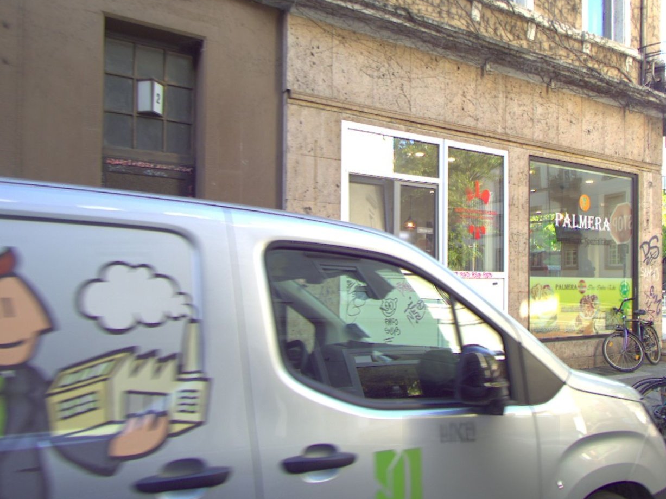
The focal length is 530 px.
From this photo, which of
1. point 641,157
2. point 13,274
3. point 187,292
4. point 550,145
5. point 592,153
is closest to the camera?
point 13,274

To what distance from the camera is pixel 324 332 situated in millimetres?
3323

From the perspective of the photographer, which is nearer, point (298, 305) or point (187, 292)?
point (187, 292)

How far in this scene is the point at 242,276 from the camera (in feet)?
4.65

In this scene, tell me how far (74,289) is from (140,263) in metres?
0.17

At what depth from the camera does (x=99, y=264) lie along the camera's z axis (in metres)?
1.39

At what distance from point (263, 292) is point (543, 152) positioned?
25.5 ft

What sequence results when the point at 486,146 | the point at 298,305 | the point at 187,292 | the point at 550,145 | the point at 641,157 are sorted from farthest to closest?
the point at 641,157
the point at 550,145
the point at 486,146
the point at 298,305
the point at 187,292

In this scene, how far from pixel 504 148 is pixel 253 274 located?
7039mm

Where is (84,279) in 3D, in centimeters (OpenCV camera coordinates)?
(-64, 7, 138)

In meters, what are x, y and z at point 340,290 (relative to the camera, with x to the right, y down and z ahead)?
(0.02, 0.12, 1.67)

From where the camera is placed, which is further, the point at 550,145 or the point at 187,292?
the point at 550,145

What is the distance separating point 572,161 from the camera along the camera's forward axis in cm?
873

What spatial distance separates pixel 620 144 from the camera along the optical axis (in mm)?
9372

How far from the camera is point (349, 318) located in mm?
3419

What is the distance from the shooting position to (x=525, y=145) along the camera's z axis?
819 centimetres

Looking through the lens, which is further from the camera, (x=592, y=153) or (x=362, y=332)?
(x=592, y=153)

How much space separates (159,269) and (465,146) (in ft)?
21.8

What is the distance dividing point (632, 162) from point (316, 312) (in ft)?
27.8

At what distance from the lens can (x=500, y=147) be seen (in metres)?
7.90

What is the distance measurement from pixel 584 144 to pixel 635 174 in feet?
5.03

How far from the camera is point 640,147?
9.63 m

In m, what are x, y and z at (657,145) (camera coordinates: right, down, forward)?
(6.16, -1.90, 10.11)
